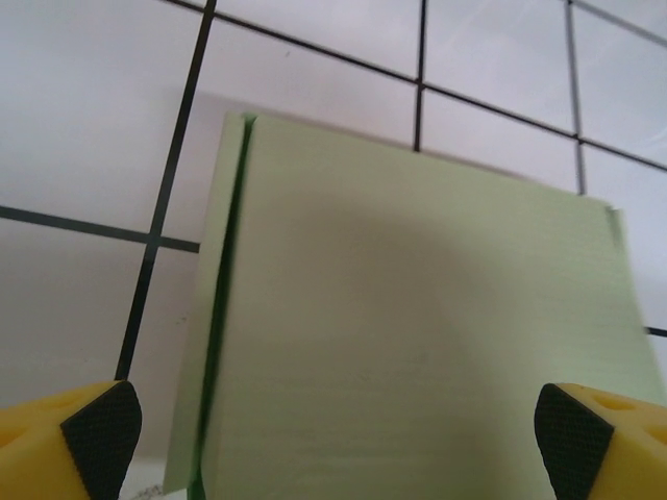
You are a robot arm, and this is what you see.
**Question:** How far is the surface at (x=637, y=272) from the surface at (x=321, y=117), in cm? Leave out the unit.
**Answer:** 18.5

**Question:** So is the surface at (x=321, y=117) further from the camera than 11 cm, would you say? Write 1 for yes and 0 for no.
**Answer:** 1

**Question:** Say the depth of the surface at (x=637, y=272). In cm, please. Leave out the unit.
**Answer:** 21.7

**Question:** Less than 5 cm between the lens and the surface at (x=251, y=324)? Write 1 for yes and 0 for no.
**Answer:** 0

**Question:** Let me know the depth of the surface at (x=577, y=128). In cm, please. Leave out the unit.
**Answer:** 22.8

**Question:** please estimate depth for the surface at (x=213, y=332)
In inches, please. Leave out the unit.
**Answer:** 4.1

